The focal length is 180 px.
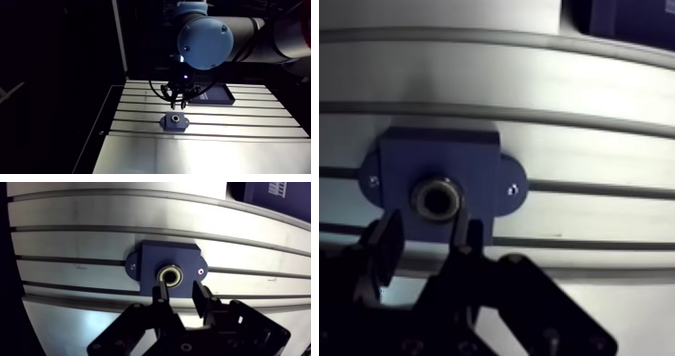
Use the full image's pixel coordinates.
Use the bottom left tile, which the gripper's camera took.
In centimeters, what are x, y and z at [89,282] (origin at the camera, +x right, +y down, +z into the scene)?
(-9.2, 1.9, 26.7)

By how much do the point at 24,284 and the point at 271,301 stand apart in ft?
1.575

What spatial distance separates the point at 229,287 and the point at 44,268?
30.7cm

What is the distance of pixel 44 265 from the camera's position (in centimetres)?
25.2

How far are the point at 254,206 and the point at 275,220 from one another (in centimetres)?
4.8

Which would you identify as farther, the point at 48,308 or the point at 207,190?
the point at 48,308

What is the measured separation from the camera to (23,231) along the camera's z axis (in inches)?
8.91

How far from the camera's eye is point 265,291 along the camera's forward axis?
280 mm

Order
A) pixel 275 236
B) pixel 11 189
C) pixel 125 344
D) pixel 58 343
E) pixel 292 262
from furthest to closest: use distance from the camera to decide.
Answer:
1. pixel 58 343
2. pixel 292 262
3. pixel 275 236
4. pixel 11 189
5. pixel 125 344

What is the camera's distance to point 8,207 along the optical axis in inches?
7.99

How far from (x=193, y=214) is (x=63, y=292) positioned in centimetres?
23.8

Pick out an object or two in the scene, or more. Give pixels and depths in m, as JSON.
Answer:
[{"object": "dark blue housing", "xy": [153, 258], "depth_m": 0.224}, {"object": "bearing", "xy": [170, 276], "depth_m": 0.233}]

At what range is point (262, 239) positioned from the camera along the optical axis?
235mm

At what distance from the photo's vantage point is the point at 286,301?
0.974ft

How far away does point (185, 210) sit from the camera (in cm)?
21.9

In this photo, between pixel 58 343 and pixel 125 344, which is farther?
pixel 58 343

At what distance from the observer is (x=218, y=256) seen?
0.249 meters

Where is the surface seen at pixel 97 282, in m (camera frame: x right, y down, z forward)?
(-0.079, 0.019, 0.267)
